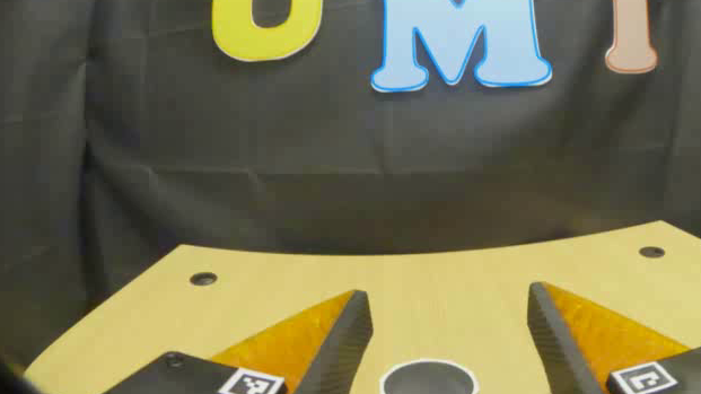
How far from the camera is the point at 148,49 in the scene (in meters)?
0.57

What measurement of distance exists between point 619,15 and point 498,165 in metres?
0.34

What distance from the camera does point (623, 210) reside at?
457 mm

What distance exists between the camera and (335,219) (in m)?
0.56

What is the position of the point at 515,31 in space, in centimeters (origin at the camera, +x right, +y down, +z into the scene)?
(22.9, -26.8, 42.4)

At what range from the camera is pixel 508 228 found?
0.51 m

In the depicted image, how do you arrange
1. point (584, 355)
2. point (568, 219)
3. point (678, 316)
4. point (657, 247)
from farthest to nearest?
point (568, 219), point (657, 247), point (678, 316), point (584, 355)

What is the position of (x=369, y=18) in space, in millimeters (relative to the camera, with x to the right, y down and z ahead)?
(16, -293, 471)

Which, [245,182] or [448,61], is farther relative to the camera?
[245,182]

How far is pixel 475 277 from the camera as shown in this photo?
409 mm

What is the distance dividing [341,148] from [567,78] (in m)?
0.36

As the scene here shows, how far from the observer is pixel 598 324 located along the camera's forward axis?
0.09 meters

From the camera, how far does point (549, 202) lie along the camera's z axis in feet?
1.59

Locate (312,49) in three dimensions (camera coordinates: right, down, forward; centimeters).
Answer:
(-6.8, -24.6, 50.4)

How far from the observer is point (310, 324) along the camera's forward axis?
0.12 metres

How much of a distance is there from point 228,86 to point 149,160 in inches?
9.72

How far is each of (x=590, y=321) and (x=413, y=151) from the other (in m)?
0.43

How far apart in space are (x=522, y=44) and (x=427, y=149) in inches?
8.89

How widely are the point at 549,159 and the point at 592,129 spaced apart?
0.09 metres

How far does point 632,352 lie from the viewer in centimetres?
7.0

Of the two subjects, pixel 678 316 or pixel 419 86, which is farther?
pixel 419 86

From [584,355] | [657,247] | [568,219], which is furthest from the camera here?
[568,219]

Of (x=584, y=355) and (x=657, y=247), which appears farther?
(x=657, y=247)
